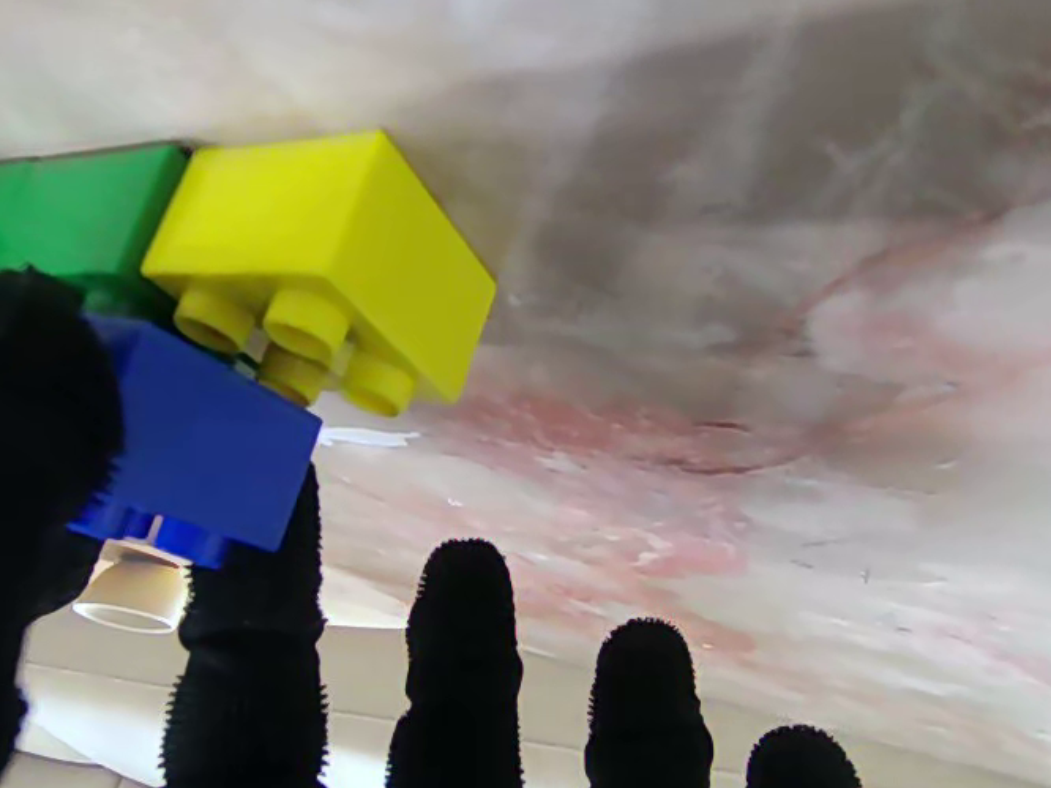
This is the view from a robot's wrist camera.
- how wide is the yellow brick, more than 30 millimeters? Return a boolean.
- True
